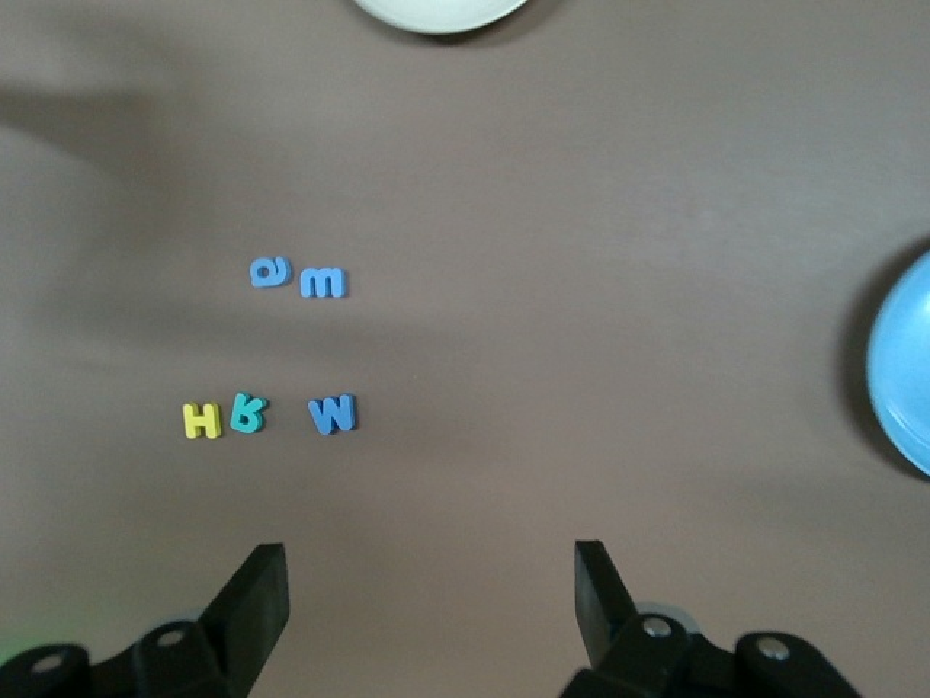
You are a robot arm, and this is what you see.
Compute the position of the small blue letter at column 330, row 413 relative to the camera in metres. Axis convention: x right, y down, z forward. -> (-0.118, 0.053, 0.480)
